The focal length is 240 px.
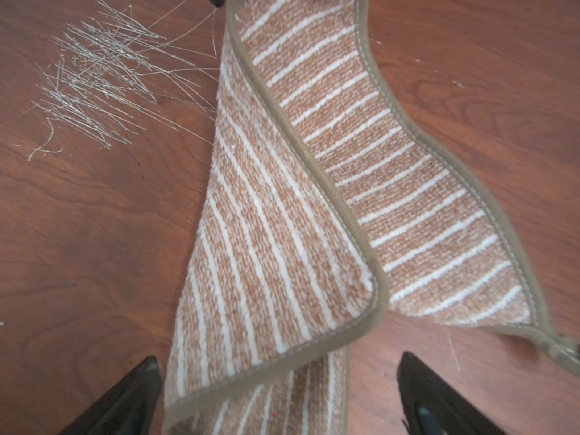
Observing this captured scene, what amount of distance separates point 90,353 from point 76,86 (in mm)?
204

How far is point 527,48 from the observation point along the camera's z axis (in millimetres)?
198

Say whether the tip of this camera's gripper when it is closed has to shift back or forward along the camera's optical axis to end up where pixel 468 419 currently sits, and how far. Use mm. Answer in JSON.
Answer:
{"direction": "back", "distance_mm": 31}

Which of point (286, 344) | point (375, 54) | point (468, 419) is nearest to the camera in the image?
point (468, 419)

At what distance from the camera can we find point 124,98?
0.660 feet

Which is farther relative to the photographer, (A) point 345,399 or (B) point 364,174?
(B) point 364,174

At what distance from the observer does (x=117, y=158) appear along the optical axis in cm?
18.7

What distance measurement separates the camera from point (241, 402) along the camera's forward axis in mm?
137

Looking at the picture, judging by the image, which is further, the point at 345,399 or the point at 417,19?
the point at 417,19

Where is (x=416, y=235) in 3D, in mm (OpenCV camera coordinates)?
(84, 11, 165)

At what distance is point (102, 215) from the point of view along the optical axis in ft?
0.579

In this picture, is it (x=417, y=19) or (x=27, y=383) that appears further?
(x=417, y=19)

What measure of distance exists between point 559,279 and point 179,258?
24.4 centimetres

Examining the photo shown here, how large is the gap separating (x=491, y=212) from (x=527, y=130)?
6.9 centimetres

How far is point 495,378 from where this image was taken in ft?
0.471

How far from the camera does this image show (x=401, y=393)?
9.1cm

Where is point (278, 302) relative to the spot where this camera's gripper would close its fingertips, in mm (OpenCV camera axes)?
(-4, -4, 51)

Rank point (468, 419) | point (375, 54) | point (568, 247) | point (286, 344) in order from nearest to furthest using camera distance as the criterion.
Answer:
point (468, 419), point (286, 344), point (568, 247), point (375, 54)

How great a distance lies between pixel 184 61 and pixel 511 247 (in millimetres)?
276

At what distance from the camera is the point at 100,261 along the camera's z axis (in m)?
0.168

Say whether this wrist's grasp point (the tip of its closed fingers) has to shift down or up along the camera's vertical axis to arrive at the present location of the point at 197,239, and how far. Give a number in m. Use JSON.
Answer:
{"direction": "up", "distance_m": 0.038}

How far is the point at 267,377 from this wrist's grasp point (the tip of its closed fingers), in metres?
0.052

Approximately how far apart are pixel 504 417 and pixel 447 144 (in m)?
0.160

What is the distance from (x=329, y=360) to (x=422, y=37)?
24.0 cm

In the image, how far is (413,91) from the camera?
0.192 meters

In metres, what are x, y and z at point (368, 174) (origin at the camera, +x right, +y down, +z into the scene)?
(0.055, -0.029, 0.176)

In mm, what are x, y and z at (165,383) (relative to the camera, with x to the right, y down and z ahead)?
(-76, 95, 144)
